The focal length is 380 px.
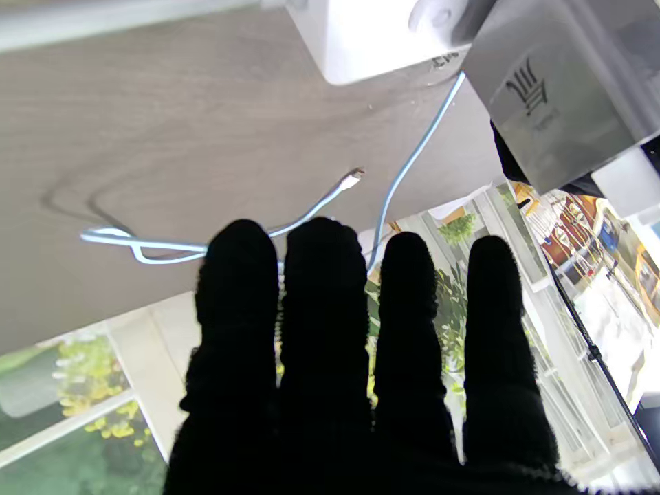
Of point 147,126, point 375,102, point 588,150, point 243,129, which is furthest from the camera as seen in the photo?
point 375,102

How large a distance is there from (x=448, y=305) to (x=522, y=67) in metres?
0.74

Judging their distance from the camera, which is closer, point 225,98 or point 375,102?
point 225,98

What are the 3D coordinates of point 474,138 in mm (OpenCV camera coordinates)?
(154, -117, 384)

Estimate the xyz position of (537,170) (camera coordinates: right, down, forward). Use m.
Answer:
(0.065, -0.024, 0.110)

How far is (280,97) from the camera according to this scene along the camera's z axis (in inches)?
6.54

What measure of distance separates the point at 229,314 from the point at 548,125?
0.10 m

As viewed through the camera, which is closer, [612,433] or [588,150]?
[588,150]

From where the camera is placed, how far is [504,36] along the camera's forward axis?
102mm

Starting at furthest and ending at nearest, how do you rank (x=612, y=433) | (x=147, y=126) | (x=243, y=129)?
(x=612, y=433)
(x=243, y=129)
(x=147, y=126)

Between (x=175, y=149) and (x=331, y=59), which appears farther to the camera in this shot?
(x=175, y=149)

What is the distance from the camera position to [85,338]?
1.449 ft

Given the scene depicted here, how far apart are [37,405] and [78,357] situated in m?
0.05

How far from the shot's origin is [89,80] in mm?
117

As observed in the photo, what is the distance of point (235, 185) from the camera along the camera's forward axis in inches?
9.21

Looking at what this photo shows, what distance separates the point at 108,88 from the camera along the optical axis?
123 mm

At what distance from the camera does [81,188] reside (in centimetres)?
16.8

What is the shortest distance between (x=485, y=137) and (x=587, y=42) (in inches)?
13.83

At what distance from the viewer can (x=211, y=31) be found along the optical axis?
0.387 feet

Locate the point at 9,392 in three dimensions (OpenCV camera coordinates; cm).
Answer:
(-30.6, 14.0, 40.2)

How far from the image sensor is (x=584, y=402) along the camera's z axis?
95.5 cm

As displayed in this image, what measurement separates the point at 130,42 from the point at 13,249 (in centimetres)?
13.3

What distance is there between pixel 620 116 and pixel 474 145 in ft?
1.18
